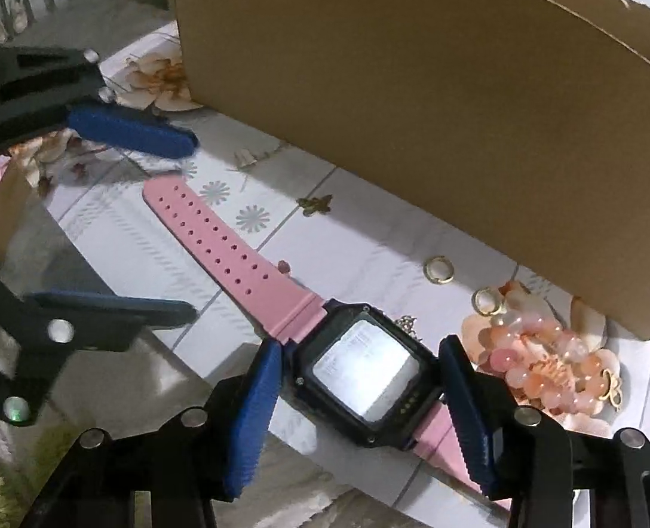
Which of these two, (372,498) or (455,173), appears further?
(455,173)

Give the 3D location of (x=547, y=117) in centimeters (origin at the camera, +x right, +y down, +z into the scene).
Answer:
(7.0, -4.7, 9.6)

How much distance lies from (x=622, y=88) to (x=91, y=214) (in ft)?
0.713

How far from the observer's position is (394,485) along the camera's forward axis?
109 mm

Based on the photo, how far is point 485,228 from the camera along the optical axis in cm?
15.1

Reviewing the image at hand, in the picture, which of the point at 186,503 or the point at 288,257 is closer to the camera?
the point at 186,503

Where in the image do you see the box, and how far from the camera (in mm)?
(474, 104), 109 mm

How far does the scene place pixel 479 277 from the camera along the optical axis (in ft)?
0.490

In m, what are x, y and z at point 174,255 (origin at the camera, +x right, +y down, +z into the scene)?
(-0.064, -0.003, 0.146)

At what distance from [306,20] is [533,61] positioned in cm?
8.3

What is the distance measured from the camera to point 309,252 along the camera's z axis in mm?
150

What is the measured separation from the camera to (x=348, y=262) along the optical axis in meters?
0.149

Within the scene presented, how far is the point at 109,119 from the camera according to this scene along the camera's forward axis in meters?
0.122

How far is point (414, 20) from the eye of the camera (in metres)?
0.096

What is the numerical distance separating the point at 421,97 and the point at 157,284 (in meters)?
0.125

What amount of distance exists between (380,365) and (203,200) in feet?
0.347

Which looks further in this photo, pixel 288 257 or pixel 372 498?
pixel 288 257

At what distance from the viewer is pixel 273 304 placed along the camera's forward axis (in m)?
0.135
